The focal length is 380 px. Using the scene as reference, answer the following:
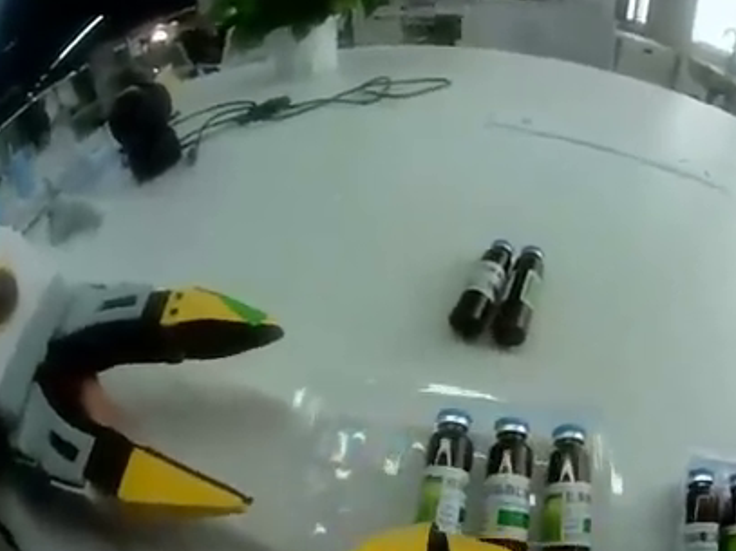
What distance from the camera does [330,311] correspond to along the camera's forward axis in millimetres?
217

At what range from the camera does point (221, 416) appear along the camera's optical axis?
0.177 metres

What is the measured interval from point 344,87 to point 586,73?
20.55 inches

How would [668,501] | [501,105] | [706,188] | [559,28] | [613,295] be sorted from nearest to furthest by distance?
1. [668,501]
2. [613,295]
3. [706,188]
4. [501,105]
5. [559,28]

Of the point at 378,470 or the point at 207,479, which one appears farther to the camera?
the point at 378,470

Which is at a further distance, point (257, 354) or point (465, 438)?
point (257, 354)

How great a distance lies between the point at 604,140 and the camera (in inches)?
14.30

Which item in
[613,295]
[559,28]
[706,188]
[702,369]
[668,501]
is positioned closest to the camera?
[668,501]

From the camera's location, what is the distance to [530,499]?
4.73 inches

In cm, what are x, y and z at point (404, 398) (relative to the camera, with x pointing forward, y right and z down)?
(16.9, 1.6, 5.6)

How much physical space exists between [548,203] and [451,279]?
118mm

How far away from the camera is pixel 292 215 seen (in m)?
0.301

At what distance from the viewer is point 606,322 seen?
18.0 centimetres

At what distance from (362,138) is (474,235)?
21.4 centimetres

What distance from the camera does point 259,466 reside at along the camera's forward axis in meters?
0.154

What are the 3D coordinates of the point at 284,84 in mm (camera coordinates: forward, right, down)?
(711, -188, -399)

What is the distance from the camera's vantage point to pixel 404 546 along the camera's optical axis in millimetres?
79

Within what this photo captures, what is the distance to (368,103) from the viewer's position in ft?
1.661

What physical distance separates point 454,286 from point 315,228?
0.119 meters

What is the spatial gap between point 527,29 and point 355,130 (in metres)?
2.017

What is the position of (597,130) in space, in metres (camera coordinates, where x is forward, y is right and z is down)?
(0.383, 0.265, -0.192)

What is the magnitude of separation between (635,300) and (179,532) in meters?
0.280

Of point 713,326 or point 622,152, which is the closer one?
point 713,326
